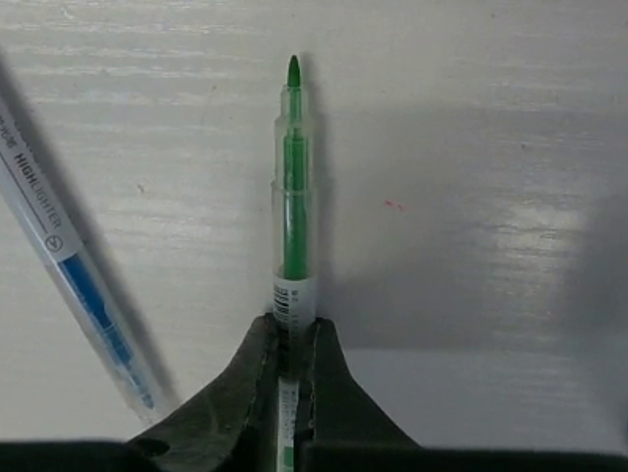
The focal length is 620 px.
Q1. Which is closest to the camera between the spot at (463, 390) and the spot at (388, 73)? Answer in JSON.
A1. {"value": "spot at (388, 73)"}

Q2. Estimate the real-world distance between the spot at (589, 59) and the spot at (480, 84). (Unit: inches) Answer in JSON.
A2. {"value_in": 0.8}

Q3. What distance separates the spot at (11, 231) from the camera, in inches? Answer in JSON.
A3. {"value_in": 5.7}

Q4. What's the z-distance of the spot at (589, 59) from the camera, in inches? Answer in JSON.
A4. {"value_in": 4.7}

